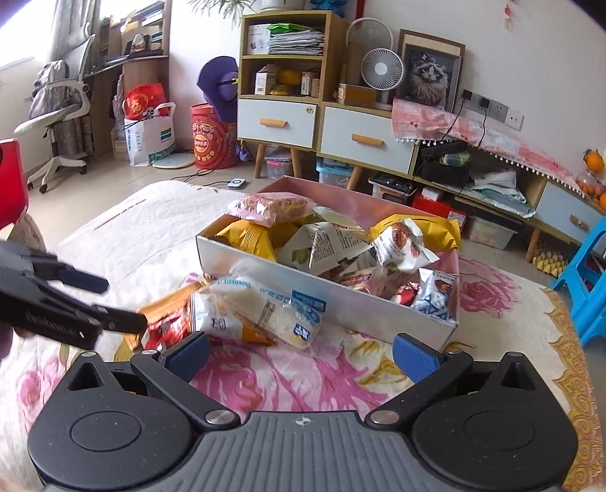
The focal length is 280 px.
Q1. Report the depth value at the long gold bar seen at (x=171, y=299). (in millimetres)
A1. The long gold bar seen at (x=171, y=299) sits about 248mm away.

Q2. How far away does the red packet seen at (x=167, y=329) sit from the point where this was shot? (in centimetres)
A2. 20.3cm or so.

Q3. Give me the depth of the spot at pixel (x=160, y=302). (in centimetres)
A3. Its depth is about 24.4cm.

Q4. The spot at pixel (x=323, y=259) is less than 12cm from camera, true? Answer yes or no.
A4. no

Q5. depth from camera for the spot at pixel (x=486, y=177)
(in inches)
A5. Close to 35.3in.

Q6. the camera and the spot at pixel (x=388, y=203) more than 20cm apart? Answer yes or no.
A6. yes

